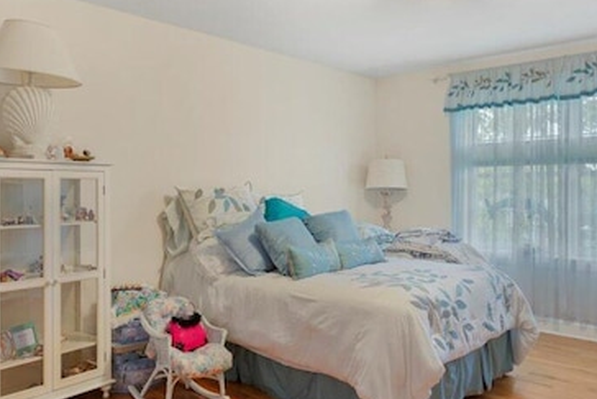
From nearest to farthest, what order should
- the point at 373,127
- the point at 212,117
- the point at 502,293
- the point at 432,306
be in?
the point at 432,306 < the point at 502,293 < the point at 212,117 < the point at 373,127

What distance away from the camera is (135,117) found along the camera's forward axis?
339 centimetres

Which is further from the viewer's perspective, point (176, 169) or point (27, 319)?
point (176, 169)

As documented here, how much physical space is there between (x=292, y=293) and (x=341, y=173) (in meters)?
2.43

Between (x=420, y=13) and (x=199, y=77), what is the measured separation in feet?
5.31

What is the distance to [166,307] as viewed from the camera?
298cm

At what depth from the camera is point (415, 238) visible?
12.2ft

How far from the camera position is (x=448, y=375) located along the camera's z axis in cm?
263

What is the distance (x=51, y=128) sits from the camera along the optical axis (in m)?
2.76

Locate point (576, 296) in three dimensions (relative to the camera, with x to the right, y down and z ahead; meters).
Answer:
(2.18, 0.76, 4.13)

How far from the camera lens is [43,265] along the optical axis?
102 inches

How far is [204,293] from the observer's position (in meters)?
3.25

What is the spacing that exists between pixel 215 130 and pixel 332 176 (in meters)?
1.45

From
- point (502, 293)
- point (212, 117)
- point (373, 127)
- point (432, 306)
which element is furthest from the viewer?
point (373, 127)

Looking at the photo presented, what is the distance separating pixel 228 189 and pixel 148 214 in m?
0.63

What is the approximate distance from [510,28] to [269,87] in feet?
6.22

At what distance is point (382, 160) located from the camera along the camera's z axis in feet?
16.7

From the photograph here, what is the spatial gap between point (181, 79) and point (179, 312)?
5.47ft

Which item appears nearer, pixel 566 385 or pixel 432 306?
pixel 432 306

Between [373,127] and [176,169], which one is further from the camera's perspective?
[373,127]

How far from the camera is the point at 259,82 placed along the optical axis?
14.0 ft

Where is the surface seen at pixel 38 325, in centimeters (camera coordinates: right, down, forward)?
(-133, 65, 261)

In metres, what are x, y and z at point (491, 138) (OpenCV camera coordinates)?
(1.69, -0.53, 4.58)
